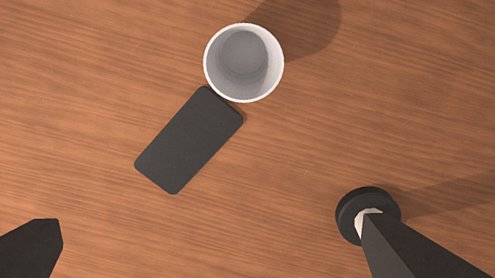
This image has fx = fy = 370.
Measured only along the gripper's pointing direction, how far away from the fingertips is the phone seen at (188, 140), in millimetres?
Roughly 358 millimetres.
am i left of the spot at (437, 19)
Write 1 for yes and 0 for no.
1
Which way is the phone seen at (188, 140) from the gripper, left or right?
Left, that's it.
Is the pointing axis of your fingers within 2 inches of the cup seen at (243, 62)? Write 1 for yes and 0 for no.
1
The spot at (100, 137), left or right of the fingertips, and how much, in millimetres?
Best guess: 182 millimetres left.
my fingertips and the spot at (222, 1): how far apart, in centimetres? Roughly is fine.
Close to 37 centimetres.
